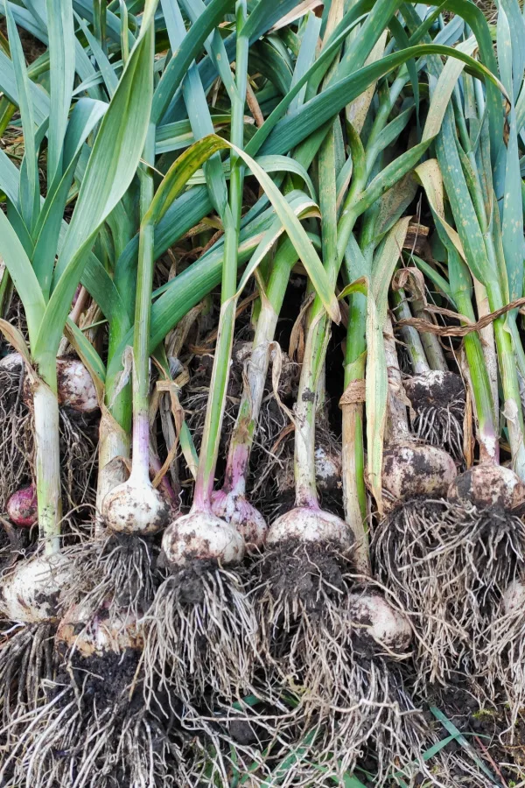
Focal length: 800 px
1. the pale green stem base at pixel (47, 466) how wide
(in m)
Somewhere near 0.015 metres.
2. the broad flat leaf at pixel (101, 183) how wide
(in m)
Somewhere near 0.028 metres.
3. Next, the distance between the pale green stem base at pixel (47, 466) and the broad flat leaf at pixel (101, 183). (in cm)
The distance is about 18.7 centimetres.
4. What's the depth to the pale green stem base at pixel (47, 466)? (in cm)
Somewhere near 52.9 centimetres.
